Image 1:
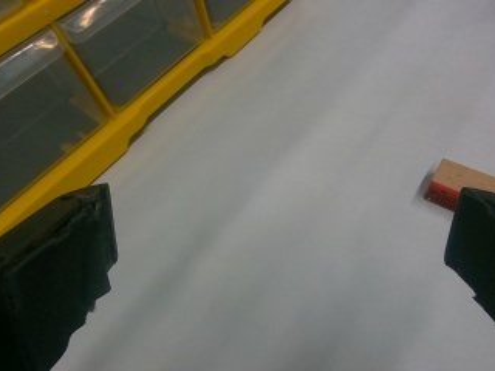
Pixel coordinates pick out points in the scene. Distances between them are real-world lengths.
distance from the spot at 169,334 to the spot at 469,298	16.4 cm
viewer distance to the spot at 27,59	19.6 cm
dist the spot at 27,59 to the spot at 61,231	17.8 cm
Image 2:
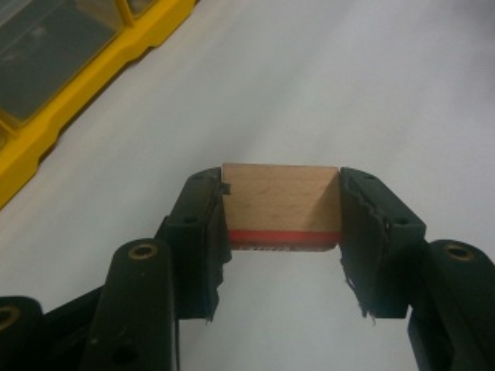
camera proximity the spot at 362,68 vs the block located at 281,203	the block located at 281,203
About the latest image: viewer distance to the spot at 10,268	21.2 cm
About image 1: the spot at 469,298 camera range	17.5 cm
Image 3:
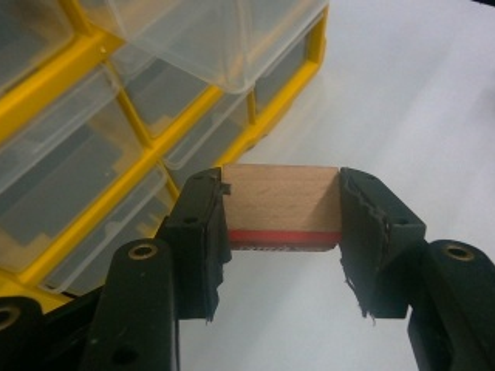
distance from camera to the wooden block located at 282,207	10.5 cm
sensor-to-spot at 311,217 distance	10.4 cm
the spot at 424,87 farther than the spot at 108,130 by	20.7 cm
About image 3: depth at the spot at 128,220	24.7 cm
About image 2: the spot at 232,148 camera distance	24.6 cm
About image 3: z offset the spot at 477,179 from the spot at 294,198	24.2 cm
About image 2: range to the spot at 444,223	22.2 cm
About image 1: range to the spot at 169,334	19.1 cm
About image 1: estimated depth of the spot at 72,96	23.6 cm
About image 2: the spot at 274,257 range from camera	21.4 cm
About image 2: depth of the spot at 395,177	23.6 cm
